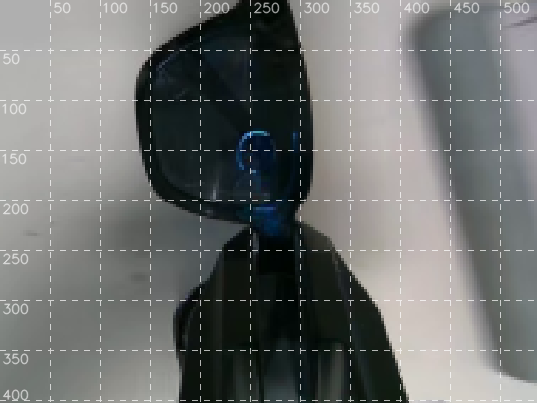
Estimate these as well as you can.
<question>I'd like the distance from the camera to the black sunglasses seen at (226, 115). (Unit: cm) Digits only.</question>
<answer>12.1</answer>
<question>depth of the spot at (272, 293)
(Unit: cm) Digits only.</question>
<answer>11.8</answer>
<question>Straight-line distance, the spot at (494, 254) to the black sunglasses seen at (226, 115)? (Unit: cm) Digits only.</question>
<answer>12.5</answer>
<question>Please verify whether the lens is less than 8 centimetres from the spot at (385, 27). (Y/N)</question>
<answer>N</answer>
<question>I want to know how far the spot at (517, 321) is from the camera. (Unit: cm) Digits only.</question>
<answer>16.8</answer>
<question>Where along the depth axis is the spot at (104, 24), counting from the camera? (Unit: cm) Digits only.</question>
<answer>14.9</answer>
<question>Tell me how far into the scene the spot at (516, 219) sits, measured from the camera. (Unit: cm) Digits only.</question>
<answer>16.6</answer>
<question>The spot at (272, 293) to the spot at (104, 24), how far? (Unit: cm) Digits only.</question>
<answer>11.3</answer>
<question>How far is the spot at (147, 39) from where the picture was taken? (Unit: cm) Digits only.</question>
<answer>15.3</answer>
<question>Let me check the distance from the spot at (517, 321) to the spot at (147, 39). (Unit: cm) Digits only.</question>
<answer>18.1</answer>
